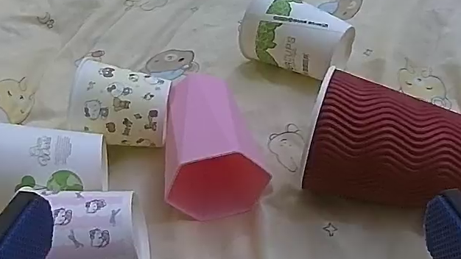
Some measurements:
Q: Does moving the green-logo cup near [297, 34] to where the pink-print paper cup near [95, 243] is mean moving it farther from the camera or closer to the camera?
A: Closer
Q: Which direction in the image, down or up, should the pink faceted cup near [213, 159] be moved toward the cartoon-print cup near [121, 104]?
A: Up
Q: Quick one: in the image, is the cartoon-print cup near [121, 104] right of the pink faceted cup near [213, 159] or left of it?
A: Left
